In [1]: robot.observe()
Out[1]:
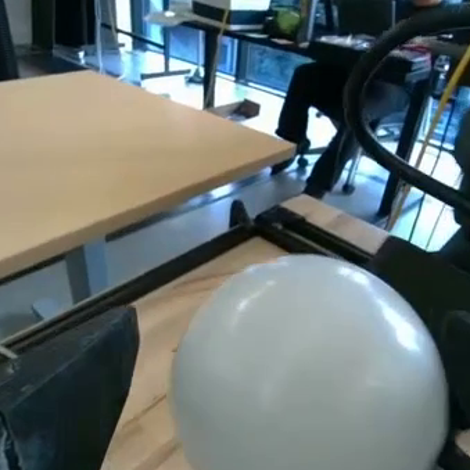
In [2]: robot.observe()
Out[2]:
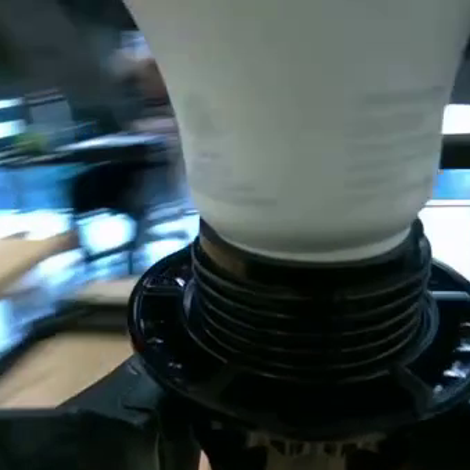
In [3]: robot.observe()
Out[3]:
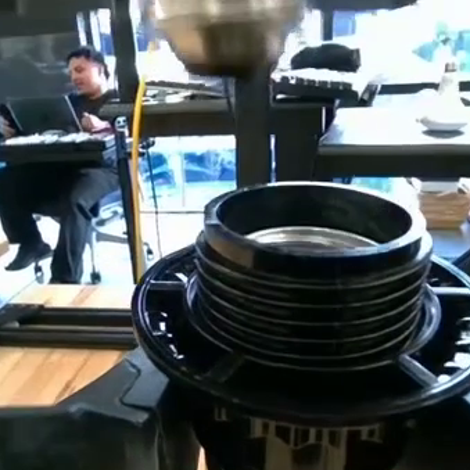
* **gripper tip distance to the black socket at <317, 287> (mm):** 47
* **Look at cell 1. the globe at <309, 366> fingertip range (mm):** 19
